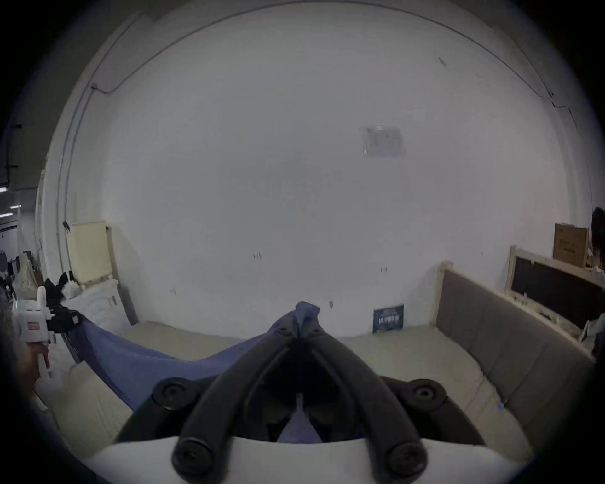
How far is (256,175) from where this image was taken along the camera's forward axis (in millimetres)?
803

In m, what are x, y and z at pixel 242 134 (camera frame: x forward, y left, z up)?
(0.782, 0.311, 0.555)

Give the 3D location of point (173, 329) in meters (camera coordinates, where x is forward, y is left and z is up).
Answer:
(0.936, 0.898, -0.601)

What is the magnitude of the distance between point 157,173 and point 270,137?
795 mm

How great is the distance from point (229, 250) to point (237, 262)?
74mm

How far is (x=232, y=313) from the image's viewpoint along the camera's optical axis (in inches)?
35.50

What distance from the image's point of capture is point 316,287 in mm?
849

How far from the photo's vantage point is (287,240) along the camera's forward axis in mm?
831

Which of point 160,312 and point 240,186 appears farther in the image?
point 160,312

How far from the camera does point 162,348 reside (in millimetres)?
693

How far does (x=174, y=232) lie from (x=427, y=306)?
59.93 inches

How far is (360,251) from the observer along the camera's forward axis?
2.667ft

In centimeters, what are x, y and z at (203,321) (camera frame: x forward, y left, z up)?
(93.2, 61.5, -49.2)

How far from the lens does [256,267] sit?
2.818ft

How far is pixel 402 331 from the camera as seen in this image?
0.785 meters

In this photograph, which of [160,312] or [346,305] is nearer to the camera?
[346,305]

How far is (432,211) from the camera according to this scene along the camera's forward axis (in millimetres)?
752

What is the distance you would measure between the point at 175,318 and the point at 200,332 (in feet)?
0.734

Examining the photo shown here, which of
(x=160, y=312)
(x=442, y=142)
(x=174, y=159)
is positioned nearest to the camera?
(x=442, y=142)

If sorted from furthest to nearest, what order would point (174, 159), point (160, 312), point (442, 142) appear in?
point (160, 312) > point (174, 159) > point (442, 142)

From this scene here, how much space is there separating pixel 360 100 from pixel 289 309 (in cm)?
114.9

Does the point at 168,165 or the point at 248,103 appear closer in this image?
the point at 248,103

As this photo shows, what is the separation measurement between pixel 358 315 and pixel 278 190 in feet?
2.436
